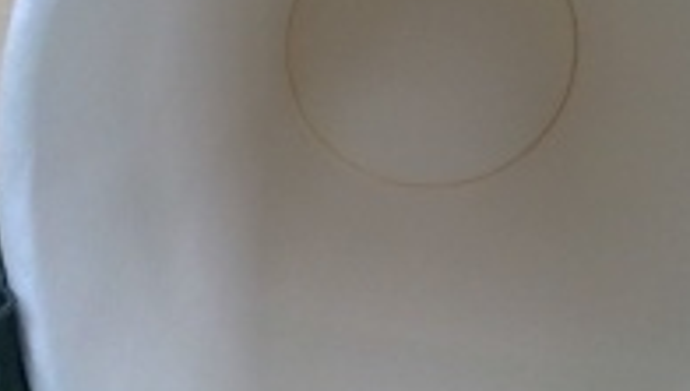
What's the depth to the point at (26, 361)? 6.7 centimeters
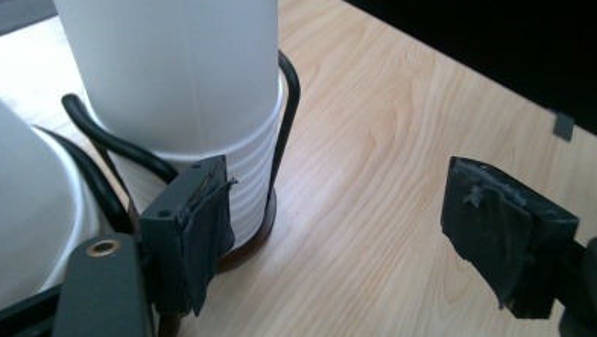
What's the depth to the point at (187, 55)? 10.7 centimeters
